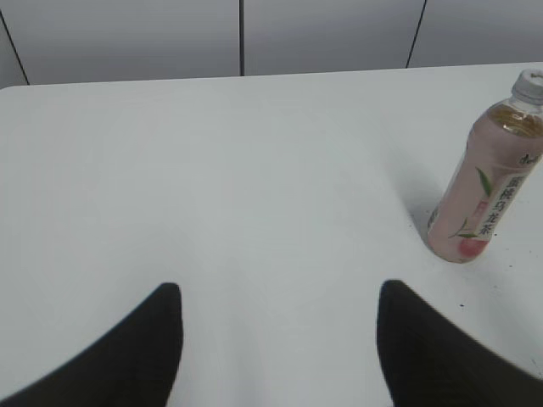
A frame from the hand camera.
1. What's the camera depth reading for the spot at (59,342)? I need it in inches. Digits only.
14.9
2. Seen from the camera, which is farther off, the spot at (441,144) or the spot at (110,293)?
spot at (441,144)
3. Give a pixel on the cap, and its distance along the optical axis in inches.
(529,86), 13.4 inches
4. At which pixel can you see a bottle, and how far away, in inches?
(484,197), 15.7 inches
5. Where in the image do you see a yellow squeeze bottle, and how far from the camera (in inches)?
no yellow squeeze bottle in view
